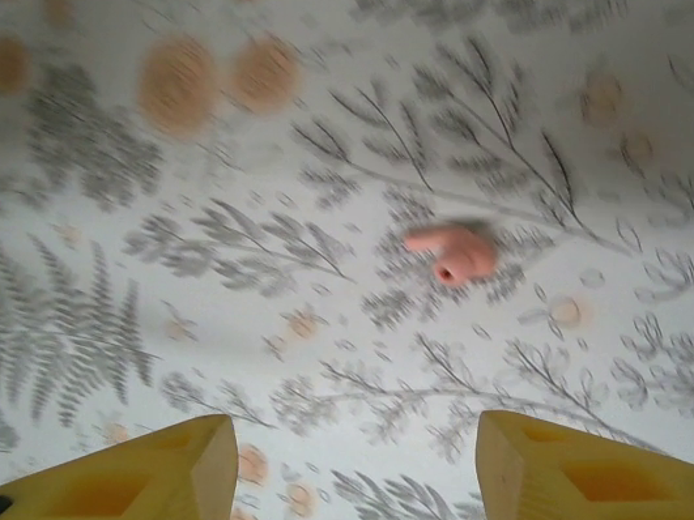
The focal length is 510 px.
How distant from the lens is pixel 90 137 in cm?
23.2

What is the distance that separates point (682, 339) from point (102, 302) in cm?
23.5

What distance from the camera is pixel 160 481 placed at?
0.225 ft

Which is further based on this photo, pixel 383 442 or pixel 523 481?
pixel 383 442

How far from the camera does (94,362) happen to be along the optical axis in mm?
250

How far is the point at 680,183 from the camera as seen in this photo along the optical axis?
0.487 ft

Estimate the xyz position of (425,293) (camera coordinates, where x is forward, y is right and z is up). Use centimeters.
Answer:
(18.2, 2.8, -1.2)

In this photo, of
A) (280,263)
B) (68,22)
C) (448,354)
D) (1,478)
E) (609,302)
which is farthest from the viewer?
(1,478)

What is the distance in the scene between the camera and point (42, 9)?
0.233 metres

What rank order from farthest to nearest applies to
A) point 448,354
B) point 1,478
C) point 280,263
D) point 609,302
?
point 1,478
point 280,263
point 448,354
point 609,302

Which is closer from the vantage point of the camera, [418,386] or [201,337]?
[418,386]

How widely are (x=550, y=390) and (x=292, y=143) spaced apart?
0.418 ft

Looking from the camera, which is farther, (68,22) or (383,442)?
(68,22)

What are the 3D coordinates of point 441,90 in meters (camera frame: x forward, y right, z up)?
(0.171, 0.032, 0.057)

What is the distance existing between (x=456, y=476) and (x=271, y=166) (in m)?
0.135

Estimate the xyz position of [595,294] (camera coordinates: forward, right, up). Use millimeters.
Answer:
(161, 79, -11)

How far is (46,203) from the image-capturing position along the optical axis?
9.78 inches

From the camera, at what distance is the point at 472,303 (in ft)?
0.579

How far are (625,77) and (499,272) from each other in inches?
2.78

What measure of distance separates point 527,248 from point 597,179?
0.099 ft

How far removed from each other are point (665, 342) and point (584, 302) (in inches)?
1.02

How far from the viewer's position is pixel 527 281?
0.553 feet

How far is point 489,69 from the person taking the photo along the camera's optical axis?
16.4cm
